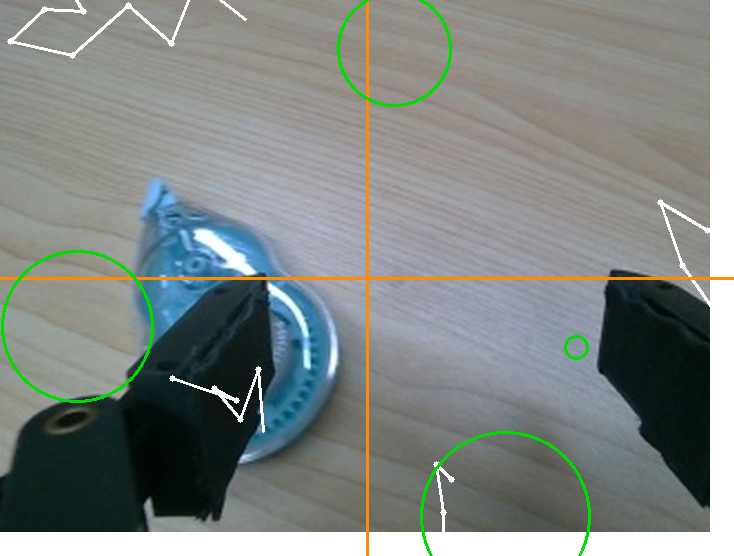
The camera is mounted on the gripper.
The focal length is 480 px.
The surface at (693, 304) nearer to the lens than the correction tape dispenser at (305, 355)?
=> Yes.
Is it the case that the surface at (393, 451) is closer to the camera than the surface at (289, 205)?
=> Yes.
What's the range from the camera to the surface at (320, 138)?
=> 179mm, roughly.
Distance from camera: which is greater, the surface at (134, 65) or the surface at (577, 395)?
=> The surface at (134, 65) sits farther back.
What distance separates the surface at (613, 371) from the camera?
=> About 83mm.
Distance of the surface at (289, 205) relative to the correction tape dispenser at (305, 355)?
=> approx 57mm
